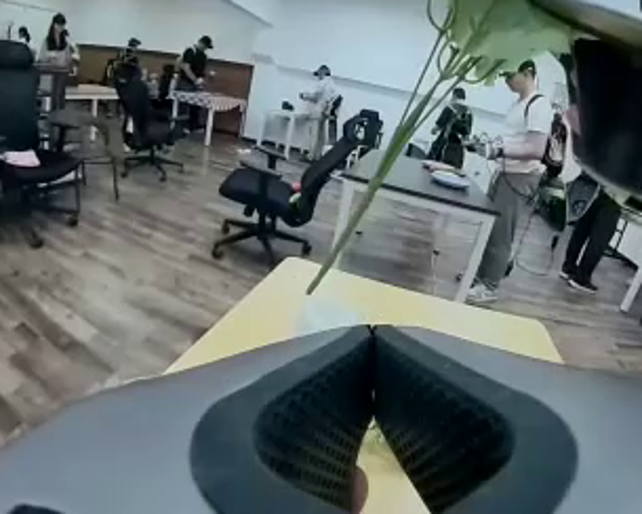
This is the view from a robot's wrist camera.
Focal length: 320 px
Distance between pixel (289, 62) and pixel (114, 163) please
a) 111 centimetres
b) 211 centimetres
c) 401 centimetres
c
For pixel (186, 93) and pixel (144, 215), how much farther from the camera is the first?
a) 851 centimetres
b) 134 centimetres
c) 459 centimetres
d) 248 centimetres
d
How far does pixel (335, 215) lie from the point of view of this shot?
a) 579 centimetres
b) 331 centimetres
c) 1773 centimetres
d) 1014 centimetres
b
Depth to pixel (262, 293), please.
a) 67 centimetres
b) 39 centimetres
a
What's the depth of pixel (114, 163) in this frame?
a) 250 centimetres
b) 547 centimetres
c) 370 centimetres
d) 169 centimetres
a
